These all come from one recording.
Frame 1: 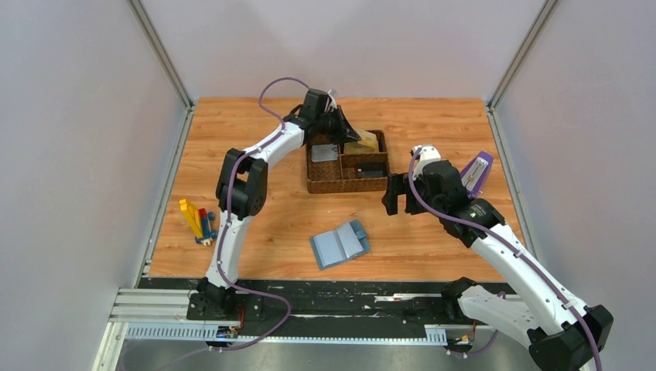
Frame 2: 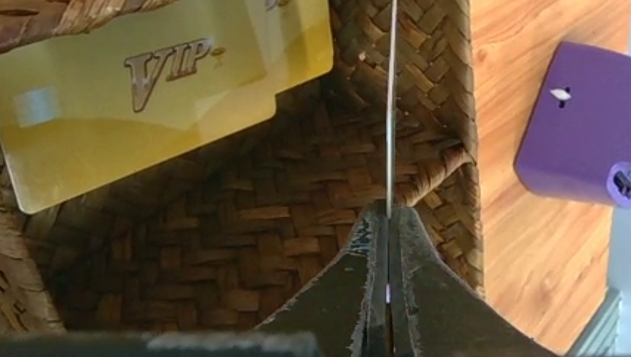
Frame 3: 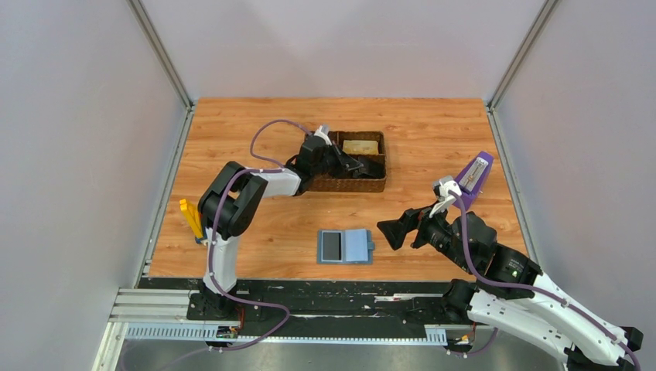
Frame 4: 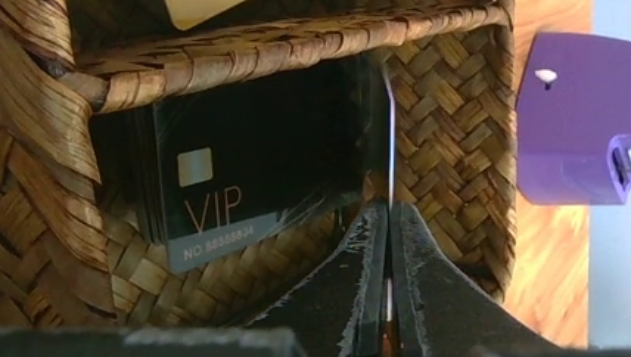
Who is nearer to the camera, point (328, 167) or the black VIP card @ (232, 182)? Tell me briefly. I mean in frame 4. Looks like the black VIP card @ (232, 182).
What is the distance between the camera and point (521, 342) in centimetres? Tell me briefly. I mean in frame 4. Point (521, 342) sits about 7.4 centimetres away.
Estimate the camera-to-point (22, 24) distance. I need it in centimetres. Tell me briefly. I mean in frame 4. 7.9 centimetres.
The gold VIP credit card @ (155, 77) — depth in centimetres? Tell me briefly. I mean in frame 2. Depth: 18.4 centimetres.
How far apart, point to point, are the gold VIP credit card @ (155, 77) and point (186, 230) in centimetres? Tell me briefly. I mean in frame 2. ~5.8 centimetres
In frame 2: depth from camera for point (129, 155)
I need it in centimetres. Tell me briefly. About 18.6 centimetres.
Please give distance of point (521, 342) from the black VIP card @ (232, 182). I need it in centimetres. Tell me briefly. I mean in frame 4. 11.6 centimetres
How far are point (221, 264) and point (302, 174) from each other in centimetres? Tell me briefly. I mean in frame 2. Best guess: 5.0 centimetres.
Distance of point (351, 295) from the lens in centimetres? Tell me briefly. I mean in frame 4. Around 9.2 centimetres.
